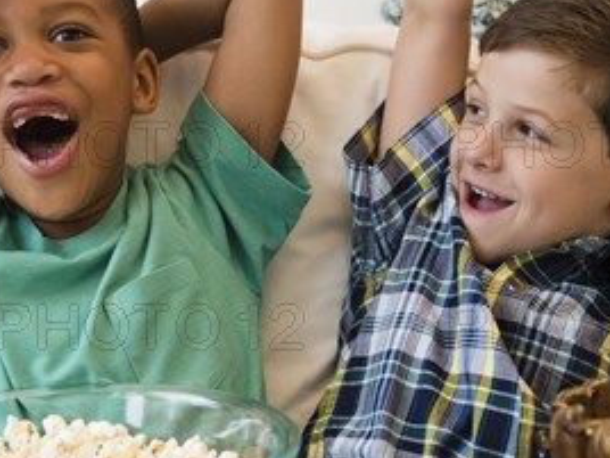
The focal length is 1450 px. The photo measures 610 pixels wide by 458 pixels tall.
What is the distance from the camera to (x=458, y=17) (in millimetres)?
1359

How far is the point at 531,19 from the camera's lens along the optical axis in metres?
1.30

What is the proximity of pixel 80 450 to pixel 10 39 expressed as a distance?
418 mm

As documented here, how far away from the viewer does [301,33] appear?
4.63 ft

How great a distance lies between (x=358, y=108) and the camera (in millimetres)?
1423

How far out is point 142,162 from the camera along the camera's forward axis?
1.40 m

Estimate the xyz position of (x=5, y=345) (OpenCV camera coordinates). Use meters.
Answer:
(-0.26, 0.10, 1.23)

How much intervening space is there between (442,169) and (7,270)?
407mm

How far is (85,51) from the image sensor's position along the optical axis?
4.20 ft

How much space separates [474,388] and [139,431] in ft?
1.00

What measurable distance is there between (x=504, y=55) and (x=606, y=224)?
18 cm

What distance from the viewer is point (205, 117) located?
1.33 m

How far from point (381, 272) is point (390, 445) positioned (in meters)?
0.19

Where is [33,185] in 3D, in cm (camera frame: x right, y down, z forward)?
(-23, -4, 124)

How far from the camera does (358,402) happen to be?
1.28 m

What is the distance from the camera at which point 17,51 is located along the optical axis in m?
1.26

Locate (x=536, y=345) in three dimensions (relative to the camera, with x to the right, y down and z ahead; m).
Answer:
(0.20, 0.10, 1.27)

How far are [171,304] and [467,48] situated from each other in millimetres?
377
